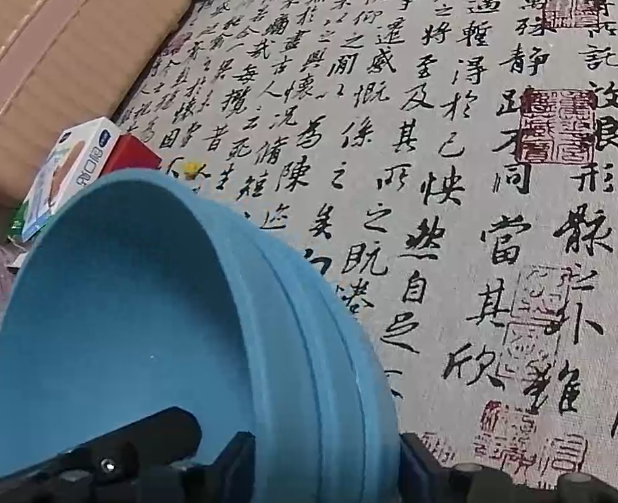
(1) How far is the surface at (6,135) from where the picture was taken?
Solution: The image puts the surface at (6,135) at a depth of 38.2 cm.
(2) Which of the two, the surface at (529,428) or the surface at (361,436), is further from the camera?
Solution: Between the surface at (529,428) and the surface at (361,436), the one lying at greater depth is the surface at (529,428).
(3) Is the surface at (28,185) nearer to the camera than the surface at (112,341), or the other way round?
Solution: The surface at (112,341) and the surface at (28,185) differ in depth, and the closer of them is the surface at (112,341).
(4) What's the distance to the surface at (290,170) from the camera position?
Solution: The estimated depth of the surface at (290,170) from the camera is 30.2 cm.
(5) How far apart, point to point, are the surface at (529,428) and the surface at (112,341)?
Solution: The straight-line distance between the surface at (529,428) and the surface at (112,341) is 16.3 cm.
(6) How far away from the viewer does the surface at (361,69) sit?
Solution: The depth of the surface at (361,69) is 31.7 cm.
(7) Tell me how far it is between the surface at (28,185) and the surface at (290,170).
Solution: Between the surface at (28,185) and the surface at (290,170), the distance is 26.7 cm.
